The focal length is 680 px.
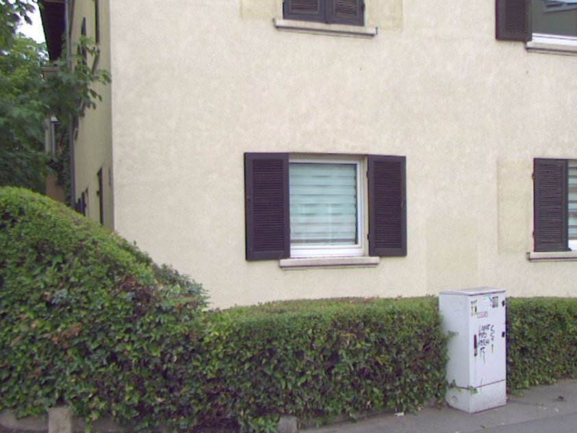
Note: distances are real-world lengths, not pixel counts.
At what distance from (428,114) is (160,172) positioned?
12.3 feet

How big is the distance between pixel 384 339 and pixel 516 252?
5.00 metres

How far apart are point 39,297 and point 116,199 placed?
3.12 m

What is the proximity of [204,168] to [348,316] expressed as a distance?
3.69 meters

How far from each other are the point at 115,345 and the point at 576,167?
821 cm

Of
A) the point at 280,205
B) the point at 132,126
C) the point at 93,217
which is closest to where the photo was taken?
the point at 93,217

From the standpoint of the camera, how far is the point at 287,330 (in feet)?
16.1

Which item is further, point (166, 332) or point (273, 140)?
point (273, 140)

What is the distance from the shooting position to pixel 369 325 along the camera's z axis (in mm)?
5351

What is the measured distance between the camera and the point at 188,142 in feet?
27.3

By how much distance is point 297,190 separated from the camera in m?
9.05

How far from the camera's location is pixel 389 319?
555 centimetres

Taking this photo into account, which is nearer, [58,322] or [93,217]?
[58,322]

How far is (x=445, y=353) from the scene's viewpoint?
241 inches

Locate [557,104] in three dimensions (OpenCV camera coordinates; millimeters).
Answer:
(3902, -1554, 10217)

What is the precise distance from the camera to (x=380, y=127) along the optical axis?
920 cm

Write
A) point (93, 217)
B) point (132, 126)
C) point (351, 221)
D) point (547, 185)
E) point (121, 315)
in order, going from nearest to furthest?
point (121, 315)
point (93, 217)
point (132, 126)
point (351, 221)
point (547, 185)

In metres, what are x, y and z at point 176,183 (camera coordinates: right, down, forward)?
(-1.37, -0.38, 8.24)

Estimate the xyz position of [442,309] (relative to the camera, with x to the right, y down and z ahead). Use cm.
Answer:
(137, 80, 611)

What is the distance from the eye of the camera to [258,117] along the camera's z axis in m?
8.63

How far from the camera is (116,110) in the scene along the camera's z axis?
8034 mm

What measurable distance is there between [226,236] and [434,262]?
2973mm

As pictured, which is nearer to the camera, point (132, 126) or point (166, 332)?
point (166, 332)
